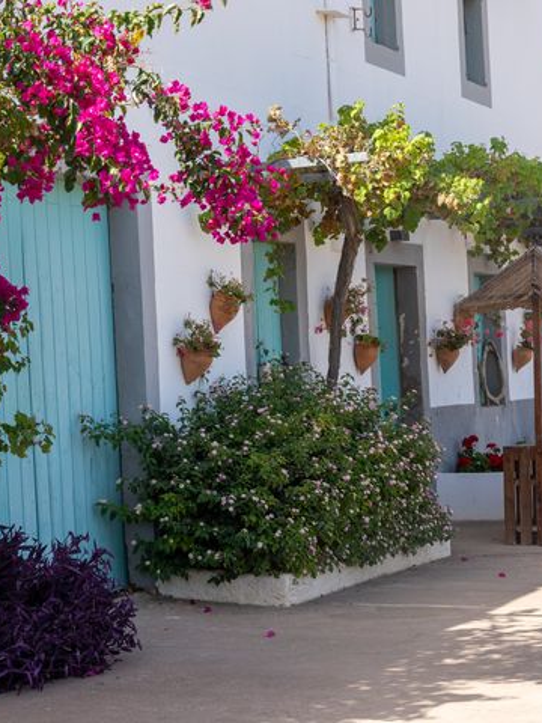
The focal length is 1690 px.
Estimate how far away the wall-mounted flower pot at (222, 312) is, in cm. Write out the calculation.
Edges: (219, 291), (219, 333)
Real size ≈ 26.4 cm
Size in pixels = 333 − 291 = 42 px
Distance from the camera = focal length × real size / size in pixels = 1690 × 26.4 / 42 = 1062.3 cm
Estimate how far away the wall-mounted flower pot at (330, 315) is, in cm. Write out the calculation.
Edges: (328, 297), (328, 330)
Real size ≈ 23.6 cm
Size in pixels = 330 − 297 = 33 px
Distance from the camera = focal length × real size / size in pixels = 1690 × 23.6 / 33 = 1208.6 cm
